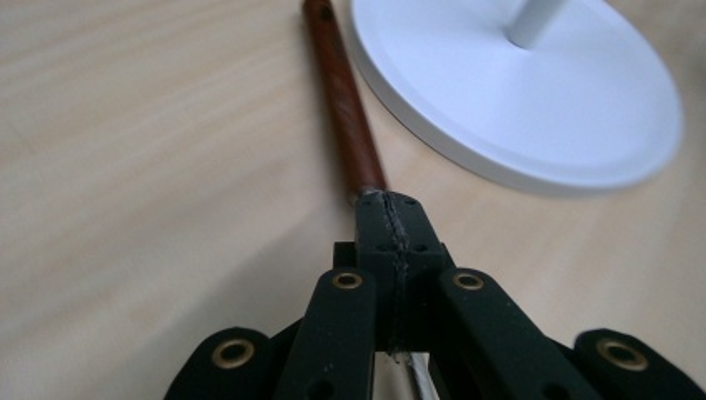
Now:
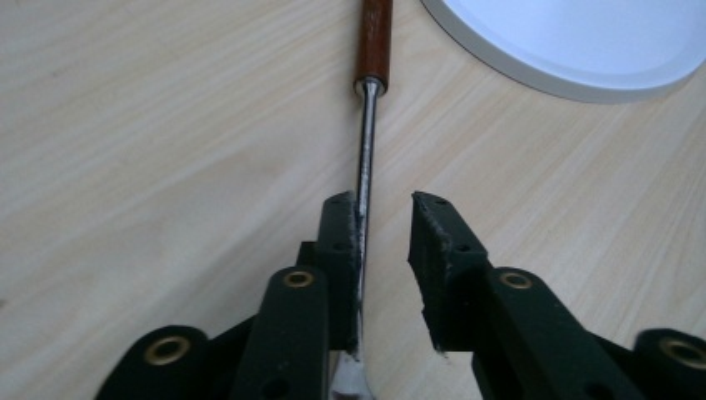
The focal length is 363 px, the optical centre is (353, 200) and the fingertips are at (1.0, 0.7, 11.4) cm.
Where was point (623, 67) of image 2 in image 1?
[581, 158]
